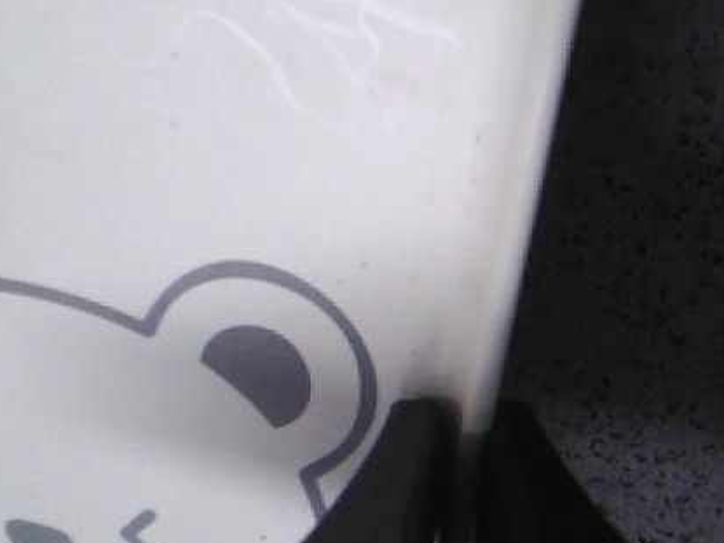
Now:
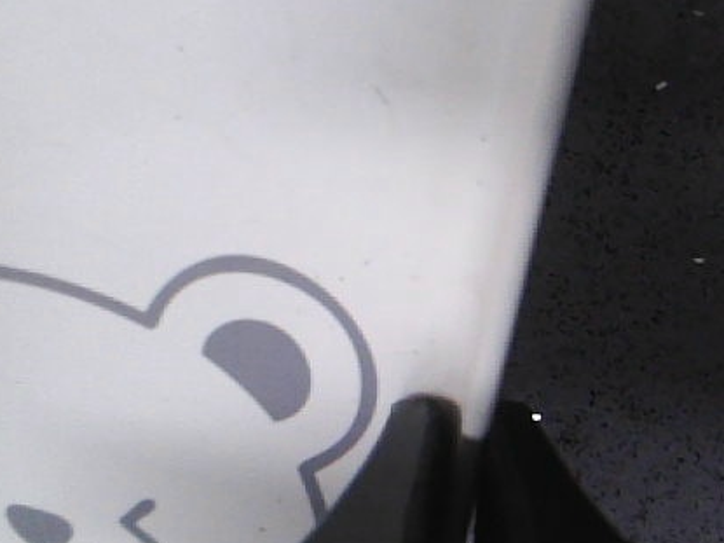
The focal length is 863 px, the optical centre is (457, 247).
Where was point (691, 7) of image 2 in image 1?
out of view
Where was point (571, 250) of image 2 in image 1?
[609, 339]
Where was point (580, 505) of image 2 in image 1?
on the gripper
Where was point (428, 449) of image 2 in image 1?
on the gripper
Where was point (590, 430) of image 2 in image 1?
out of view
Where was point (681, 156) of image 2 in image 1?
out of view
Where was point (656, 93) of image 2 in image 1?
out of view
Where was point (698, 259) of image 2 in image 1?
out of view
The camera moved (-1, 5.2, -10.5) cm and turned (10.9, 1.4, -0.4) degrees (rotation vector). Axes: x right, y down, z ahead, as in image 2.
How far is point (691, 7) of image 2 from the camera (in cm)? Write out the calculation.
Match in image 1: out of view, so can't triangulate
Depth by eye ≈ 26.6 cm
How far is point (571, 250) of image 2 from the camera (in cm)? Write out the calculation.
Match in image 1: (609, 339)
Lens distortion: small
With the camera's turn undone = (609, 339) rotated by (-10.9, -1.4, 0.4) degrees = (592, 511)
Disparity in y = 511 − 250 = 261 px
Pixels from centre = 511 − 247 = 264 px
Depth = (focal length × move down − pixels from centre × move ahead) / disparity = (863 × 5.2 − 264 × (-10.5)) / 261 = (4487.6 − (-2772)) / 261 = 7259.6 / 261 = 27.8 cm
